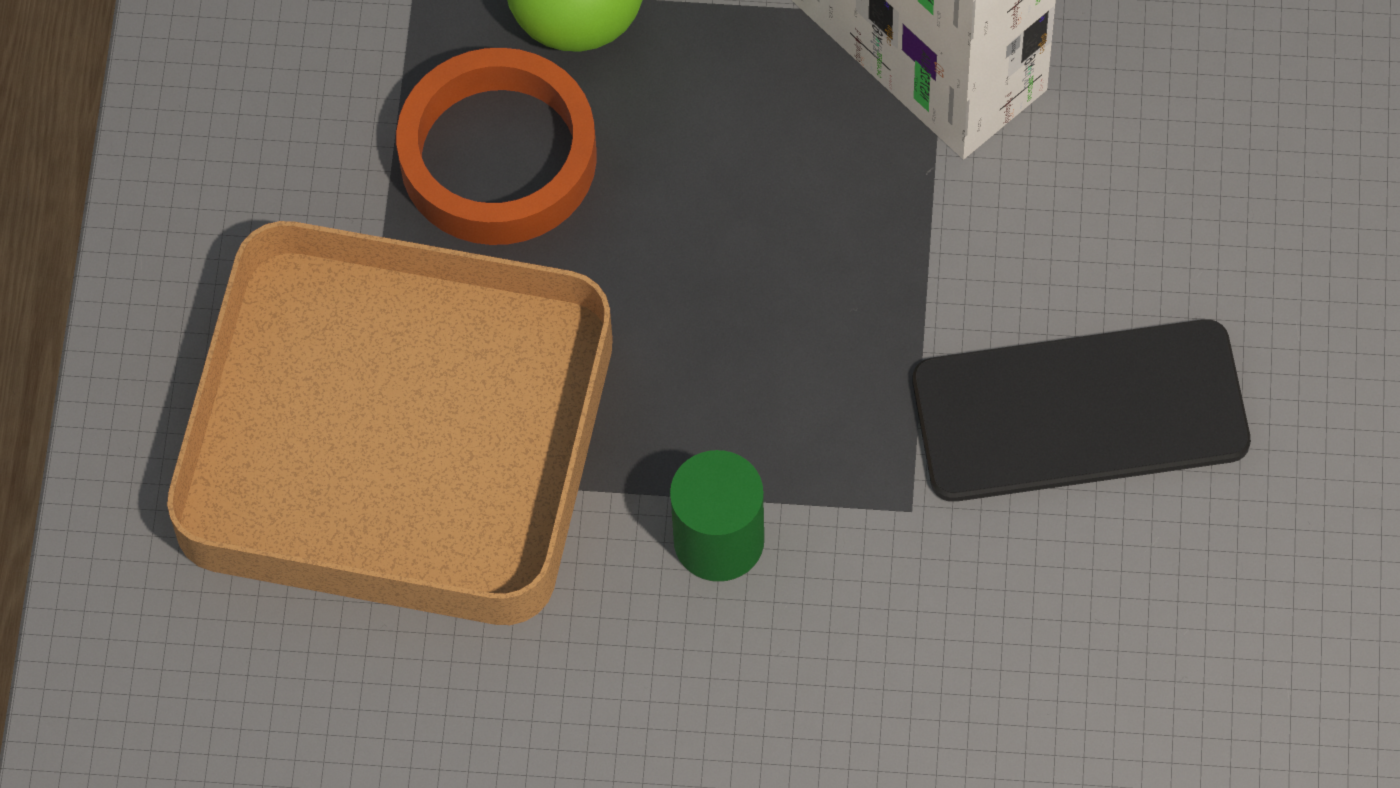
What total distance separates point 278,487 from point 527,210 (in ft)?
0.594

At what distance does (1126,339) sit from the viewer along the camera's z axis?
2.186m

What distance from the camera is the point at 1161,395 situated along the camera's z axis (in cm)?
217.3

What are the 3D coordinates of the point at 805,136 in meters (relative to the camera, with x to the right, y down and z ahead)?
(0.052, -0.127, 2.246)

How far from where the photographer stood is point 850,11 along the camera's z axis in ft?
7.305

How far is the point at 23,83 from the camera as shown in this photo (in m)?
3.271

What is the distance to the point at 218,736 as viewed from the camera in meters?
2.119

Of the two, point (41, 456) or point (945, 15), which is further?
point (41, 456)

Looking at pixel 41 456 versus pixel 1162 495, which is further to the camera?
pixel 41 456

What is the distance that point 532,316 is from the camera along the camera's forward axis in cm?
220.4

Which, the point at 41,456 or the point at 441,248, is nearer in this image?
the point at 441,248

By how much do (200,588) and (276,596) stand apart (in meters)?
0.036

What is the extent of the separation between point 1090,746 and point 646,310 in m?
0.307

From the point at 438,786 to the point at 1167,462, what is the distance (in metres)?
0.377

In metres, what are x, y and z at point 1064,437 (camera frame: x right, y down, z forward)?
(0.173, 0.021, 2.164)

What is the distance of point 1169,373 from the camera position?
217.7cm

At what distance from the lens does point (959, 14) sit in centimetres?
212.2
